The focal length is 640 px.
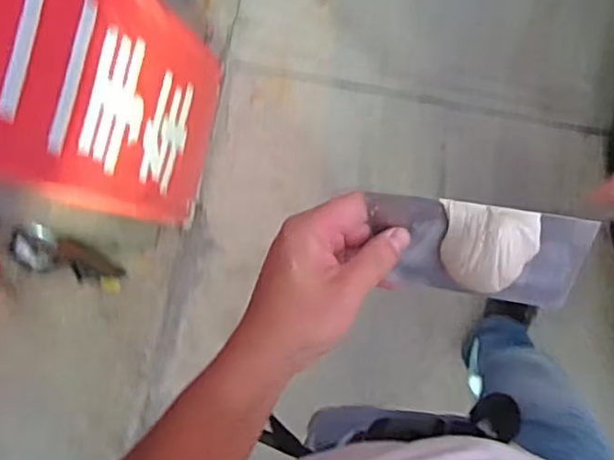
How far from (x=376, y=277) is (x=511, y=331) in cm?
112.1

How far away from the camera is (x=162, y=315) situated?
1641 mm

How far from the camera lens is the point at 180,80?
140.6 centimetres

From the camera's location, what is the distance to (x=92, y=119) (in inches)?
44.36

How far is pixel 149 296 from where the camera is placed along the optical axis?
1640 mm

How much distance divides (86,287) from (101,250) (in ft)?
0.534

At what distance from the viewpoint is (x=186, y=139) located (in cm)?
151.7

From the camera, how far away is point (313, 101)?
5.347ft

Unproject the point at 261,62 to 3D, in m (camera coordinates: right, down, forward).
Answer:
(-0.116, -0.434, 1.646)

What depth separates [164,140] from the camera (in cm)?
141.1

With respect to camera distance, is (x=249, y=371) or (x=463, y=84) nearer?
(x=249, y=371)

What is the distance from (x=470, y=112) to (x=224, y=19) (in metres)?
0.689

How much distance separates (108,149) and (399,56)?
2.627ft

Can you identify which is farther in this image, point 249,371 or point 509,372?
point 509,372

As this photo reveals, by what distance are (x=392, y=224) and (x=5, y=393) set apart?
1657mm

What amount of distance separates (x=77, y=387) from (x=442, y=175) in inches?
43.82

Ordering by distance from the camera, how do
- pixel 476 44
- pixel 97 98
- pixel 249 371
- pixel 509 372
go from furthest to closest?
pixel 476 44 → pixel 97 98 → pixel 509 372 → pixel 249 371

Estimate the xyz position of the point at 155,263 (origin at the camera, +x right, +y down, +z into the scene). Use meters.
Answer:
(-0.387, 0.086, 1.624)

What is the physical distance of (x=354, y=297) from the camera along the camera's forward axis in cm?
38.9

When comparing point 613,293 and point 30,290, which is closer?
point 613,293

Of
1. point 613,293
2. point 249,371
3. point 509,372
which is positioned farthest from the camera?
point 613,293

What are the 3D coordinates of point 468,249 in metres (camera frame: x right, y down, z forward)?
(0.097, 0.012, 0.385)

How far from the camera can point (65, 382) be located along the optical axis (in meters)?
1.725
